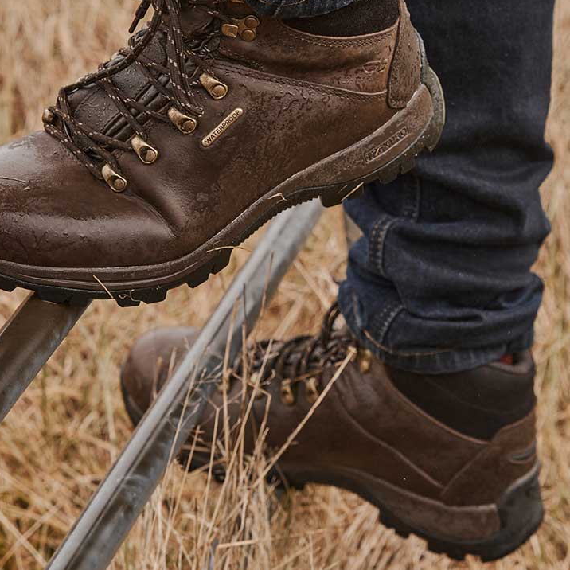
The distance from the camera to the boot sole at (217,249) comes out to 911 mm.
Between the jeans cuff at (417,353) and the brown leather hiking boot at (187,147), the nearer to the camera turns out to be the brown leather hiking boot.
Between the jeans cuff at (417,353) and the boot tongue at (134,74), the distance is 341 mm.
